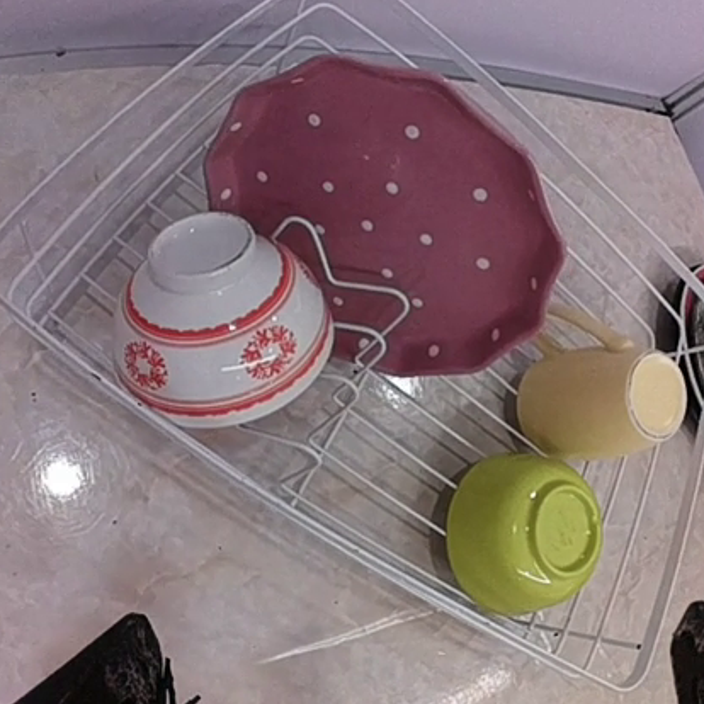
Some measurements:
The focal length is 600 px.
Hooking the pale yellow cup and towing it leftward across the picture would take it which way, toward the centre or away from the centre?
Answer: toward the centre
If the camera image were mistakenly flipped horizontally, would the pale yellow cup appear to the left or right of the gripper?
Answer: left
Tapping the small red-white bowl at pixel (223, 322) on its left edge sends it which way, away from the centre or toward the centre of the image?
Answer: toward the centre
